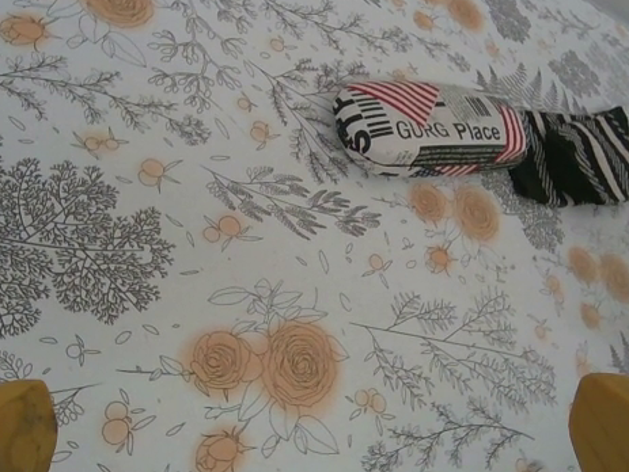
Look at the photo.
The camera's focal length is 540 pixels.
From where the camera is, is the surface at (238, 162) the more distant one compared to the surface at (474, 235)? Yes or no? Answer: no
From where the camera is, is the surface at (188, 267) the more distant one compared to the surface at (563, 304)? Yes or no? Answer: no
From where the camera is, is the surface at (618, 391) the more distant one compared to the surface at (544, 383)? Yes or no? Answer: no
